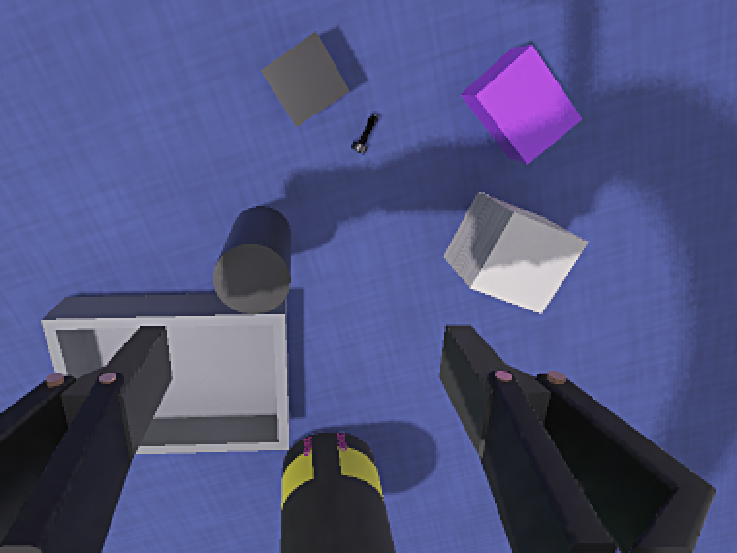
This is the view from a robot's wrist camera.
In the gripper's forward direction, the gap from the tips to the block at [305, 80] measures 9 centimeters.
For pointing at the block at [520, 103], the required shift in the wrist image is up.
The gap from the gripper tips to the bolt is around 14 centimeters.
For a straight-on approach to the block at [512, 253], shift the end effector 11 centimeters to the right and 1 centimeter up.
